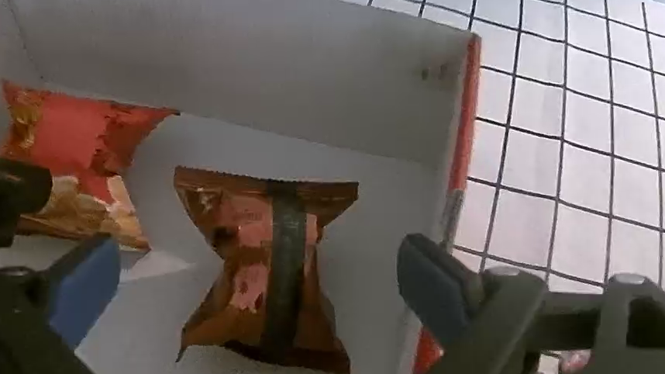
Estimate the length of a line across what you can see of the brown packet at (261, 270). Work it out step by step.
Real size ~ 7.9 cm
Endpoints: (258, 360), (266, 179)
Size in pixels = sqrt((266 - 258)**2 + (360 - 179)**2) = 181 px
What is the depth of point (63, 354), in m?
0.066
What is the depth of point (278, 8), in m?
0.270
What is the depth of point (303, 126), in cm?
32.1
